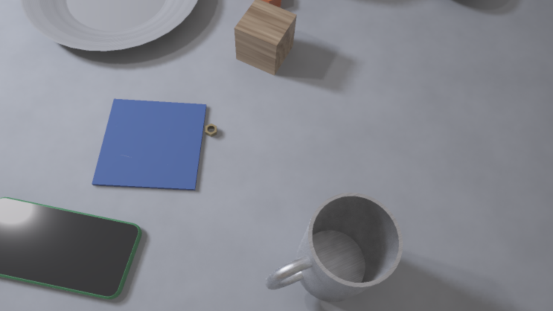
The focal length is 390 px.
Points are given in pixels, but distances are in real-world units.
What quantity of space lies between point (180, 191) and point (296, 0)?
0.32 m

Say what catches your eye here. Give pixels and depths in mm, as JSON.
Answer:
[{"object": "block", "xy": [264, 36], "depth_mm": 452}, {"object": "phone", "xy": [54, 248], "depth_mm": 383}, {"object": "tile", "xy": [151, 145], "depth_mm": 440}]

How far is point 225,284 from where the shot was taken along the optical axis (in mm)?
383

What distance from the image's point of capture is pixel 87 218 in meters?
0.40

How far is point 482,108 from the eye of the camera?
0.49m

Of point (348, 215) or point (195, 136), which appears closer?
point (348, 215)

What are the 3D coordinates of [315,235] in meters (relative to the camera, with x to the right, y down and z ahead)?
(0.041, 0.083, 0.405)

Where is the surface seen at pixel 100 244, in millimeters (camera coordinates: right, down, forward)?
(-172, 87, 386)

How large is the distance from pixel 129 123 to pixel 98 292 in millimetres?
185

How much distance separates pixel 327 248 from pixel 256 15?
27.9cm

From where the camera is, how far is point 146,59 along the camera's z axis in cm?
49.8

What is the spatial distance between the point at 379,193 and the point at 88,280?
30.6 centimetres

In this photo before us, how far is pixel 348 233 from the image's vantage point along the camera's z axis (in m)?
0.40

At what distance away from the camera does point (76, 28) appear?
50.2cm

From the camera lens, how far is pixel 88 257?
38.0 centimetres

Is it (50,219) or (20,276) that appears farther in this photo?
(50,219)

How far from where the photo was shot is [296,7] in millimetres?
550

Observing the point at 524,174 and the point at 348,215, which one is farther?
the point at 524,174
